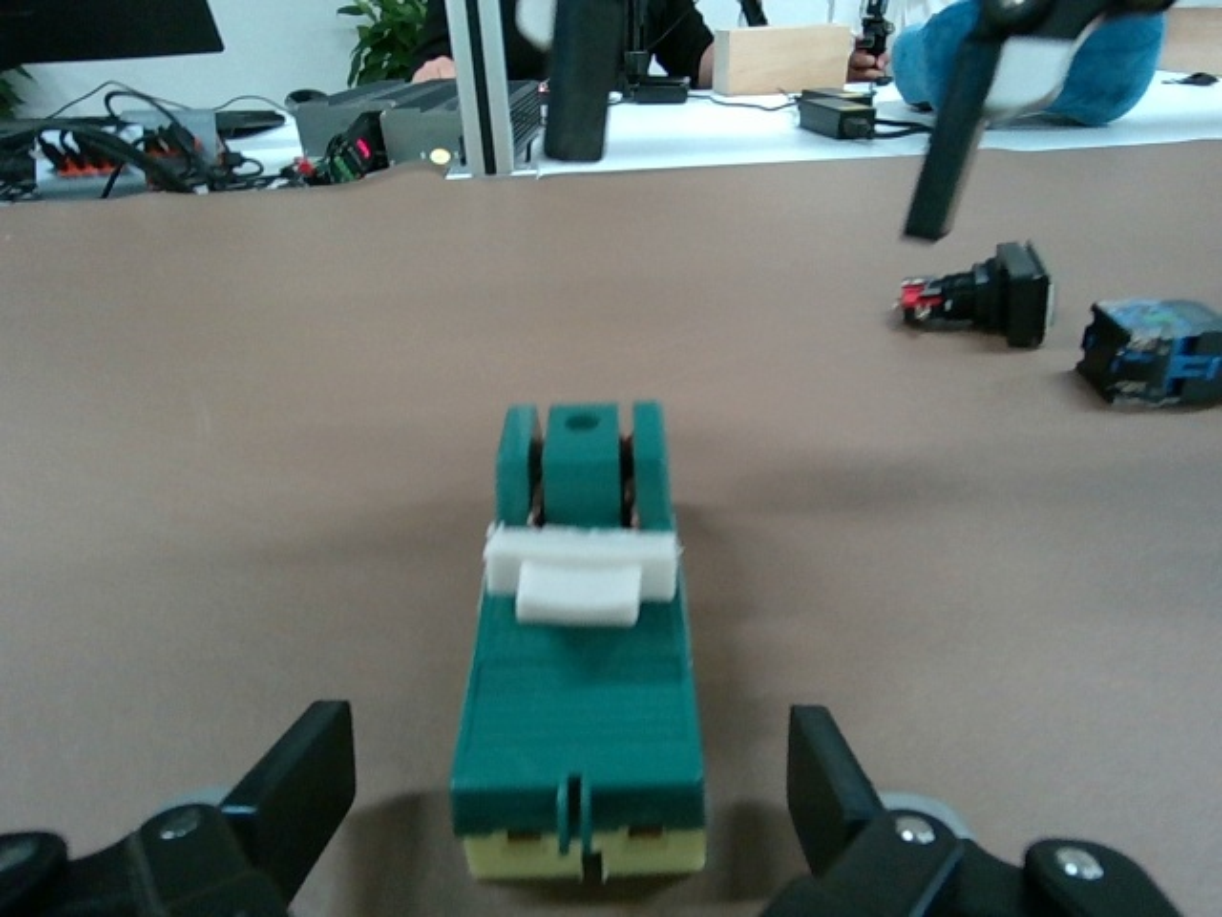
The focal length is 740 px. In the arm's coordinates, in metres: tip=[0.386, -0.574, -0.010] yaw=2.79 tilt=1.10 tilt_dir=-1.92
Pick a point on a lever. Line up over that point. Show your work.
Lever: at (579, 572)
Spot straight below the gripper: (570, 746)
Offset right in the picture ≈ 0.005 m
Offset up in the picture ≈ 0.003 m
Picture right, in the arm's axes = (cos(yaw), sin(yaw)) = (cos(2.79), sin(2.79)) = (-0.939, 0.344)
Picture up, in the arm's axes = (-sin(yaw), cos(yaw)) = (-0.344, -0.939)
Move = offset right * picture right + offset up * picture up = 0.005 * (-0.939, 0.344) + 0.003 * (-0.344, -0.939) = (-0.006, -0.001) m
New position = tip + move = (0.386, -0.574) + (-0.006, -0.001) = (0.380, -0.575) m
Distance to move = sqrt((-0.006)^2 + (-0.001)^2) = 0.006 m
Lined up to begin with (within 0.02 m)? 0.006 < 0.02, so yes
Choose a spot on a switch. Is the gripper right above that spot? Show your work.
Switch: at (579, 717)
Spot straight below the gripper: (570, 746)
Offset right in the picture ≈ 0.005 m
Offset up in the picture ≈ -0.019 m (as if seen from straight overhead; perspective puts the point's pixel above the landing spot)
Picture right, in the arm's axes = (cos(yaw), sin(yaw)) = (cos(2.79), sin(2.79)) = (-0.939, 0.344)
Picture up, in the arm's axes = (-sin(yaw), cos(yaw)) = (-0.344, -0.939)
Move = offset right * picture right + offset up * picture up = 0.005 * (-0.939, 0.344) + (-0.019) * (-0.344, -0.939) = (0.002, 0.020) m
New position = tip + move = (0.386, -0.574) + (0.002, 0.020) = (0.388, -0.554) m
Distance to move = sqrt(0.002^2 + 0.020^2) = 0.02010 m
Lined up (within 0.02 m)? 0.02010 >= 0.02, so no
